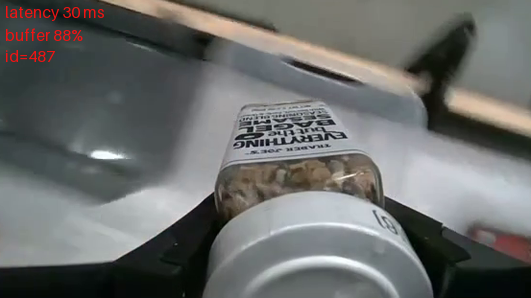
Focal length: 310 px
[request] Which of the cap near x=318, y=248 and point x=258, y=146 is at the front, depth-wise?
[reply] The cap near x=318, y=248
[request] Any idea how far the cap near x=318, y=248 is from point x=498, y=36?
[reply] 33.6 cm
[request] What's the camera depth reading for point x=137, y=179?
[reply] 28.3 cm
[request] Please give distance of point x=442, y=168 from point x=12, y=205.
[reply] 38.9 cm
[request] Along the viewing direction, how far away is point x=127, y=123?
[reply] 28.7 cm
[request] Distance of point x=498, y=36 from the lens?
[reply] 28.8 cm
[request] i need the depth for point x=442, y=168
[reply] 26.8 cm
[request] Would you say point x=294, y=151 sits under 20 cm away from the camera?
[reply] Yes
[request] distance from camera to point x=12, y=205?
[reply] 28.8 cm
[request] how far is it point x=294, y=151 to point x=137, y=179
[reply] 23.5 cm
